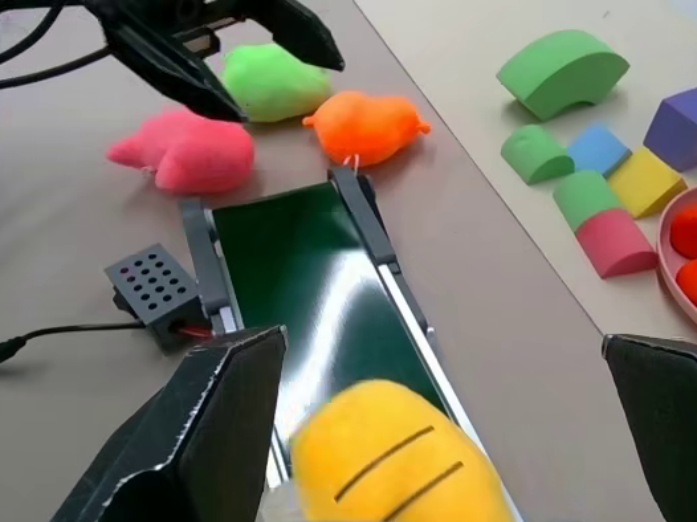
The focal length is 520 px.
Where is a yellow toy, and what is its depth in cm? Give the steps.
Pixel: (379, 457)
Edge pixels: (298, 430), (512, 517)
Size in the image = sqrt((512 - 298)**2 + (517 - 430)**2) = 231 px
Physical size ~ 9.3 cm
Distance from the camera = focal length * physical size / size in the image = 520 * 9.3 / 231 = 20.9 cm
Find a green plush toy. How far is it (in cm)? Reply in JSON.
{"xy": [270, 82], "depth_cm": 44.2}
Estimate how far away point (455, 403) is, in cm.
24.9
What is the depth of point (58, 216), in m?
0.39
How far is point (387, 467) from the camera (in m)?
0.20
